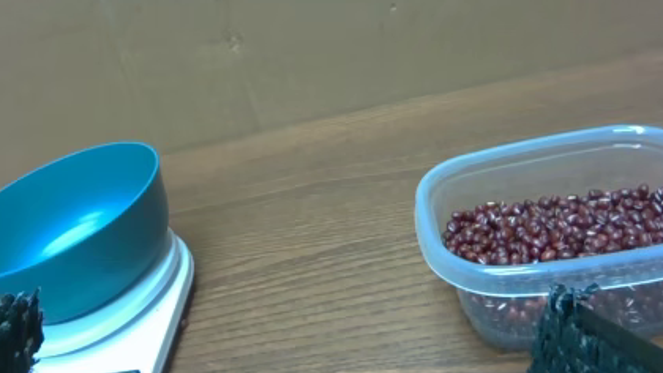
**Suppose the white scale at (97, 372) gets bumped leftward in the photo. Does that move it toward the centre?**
no

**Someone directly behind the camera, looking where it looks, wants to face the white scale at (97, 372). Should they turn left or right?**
left

